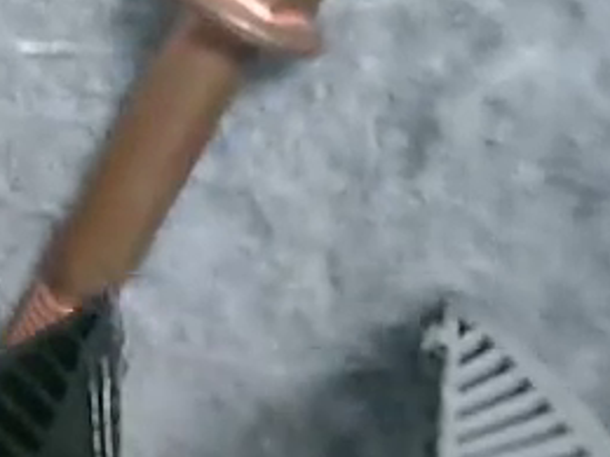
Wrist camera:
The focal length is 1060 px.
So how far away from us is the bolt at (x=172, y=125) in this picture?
4.5 inches
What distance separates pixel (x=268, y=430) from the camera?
5.2 inches
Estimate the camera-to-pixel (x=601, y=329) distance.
4.8 inches
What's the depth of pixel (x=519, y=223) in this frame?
4.7 inches
